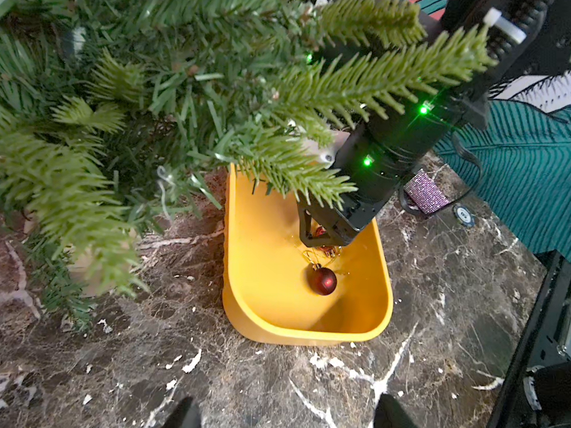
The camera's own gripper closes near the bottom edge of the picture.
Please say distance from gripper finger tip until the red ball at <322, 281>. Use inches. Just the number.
10.7
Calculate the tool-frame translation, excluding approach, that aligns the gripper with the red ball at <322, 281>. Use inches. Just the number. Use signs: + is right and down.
(1.6, 5.2)
